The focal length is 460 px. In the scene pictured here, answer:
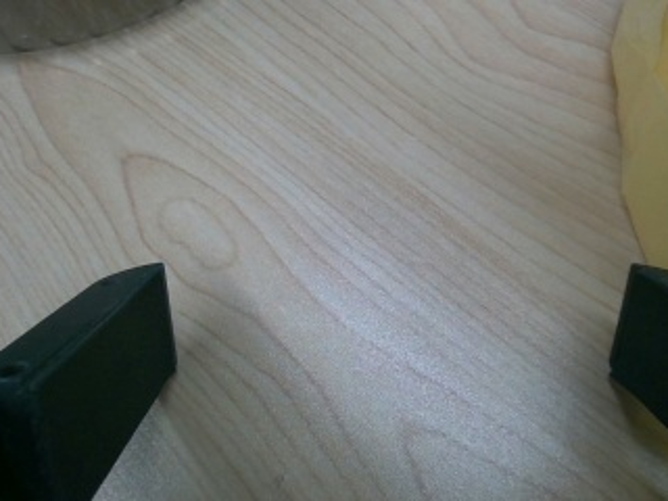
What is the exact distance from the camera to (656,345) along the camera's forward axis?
0.233 ft

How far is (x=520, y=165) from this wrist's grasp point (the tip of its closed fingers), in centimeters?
4.6

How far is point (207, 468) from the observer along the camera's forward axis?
3.50 inches

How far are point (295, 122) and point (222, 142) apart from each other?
0.068 feet

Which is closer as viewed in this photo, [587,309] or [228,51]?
[587,309]

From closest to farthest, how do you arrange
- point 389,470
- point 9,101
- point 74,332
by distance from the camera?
point 74,332, point 389,470, point 9,101

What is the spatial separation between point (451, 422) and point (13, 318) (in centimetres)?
9.9

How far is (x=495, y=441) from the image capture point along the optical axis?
0.288 ft

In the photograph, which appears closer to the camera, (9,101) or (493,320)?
(493,320)

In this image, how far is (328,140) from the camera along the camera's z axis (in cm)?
12.3

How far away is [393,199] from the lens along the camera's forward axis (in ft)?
0.374

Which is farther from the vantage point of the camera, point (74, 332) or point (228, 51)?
point (228, 51)

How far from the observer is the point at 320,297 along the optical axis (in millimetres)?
103

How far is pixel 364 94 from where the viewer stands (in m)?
0.130

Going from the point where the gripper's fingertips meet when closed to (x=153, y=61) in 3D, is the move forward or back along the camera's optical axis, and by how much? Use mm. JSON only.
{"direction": "forward", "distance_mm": 28}

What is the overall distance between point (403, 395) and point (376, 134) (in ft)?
0.226

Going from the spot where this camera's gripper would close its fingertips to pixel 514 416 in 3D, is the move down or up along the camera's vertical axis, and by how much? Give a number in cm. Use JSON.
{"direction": "down", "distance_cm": 2.7}

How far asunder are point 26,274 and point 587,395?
0.129 metres

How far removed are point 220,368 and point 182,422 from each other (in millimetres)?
13

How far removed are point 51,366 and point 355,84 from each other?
107 mm

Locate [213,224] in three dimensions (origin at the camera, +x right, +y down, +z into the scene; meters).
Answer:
(-0.029, -0.006, 0.114)

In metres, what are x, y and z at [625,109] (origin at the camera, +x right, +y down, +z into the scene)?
(0.077, -0.037, 0.116)

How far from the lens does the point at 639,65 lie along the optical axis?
114mm

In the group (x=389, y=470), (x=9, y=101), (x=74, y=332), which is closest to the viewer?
(x=74, y=332)

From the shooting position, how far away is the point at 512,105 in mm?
126

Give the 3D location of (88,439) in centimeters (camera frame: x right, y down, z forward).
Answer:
(-3.3, 2.5, 6.2)

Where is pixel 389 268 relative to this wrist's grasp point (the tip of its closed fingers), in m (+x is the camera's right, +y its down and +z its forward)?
(0.000, -0.002, -0.006)
